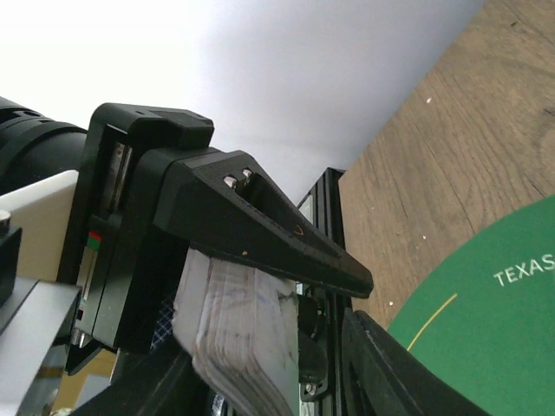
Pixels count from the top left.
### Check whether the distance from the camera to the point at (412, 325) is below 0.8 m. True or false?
True

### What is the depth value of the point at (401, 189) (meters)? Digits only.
0.422

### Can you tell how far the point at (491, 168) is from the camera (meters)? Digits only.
0.304

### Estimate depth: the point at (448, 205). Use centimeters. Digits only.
33.6

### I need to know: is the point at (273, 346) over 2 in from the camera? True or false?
True

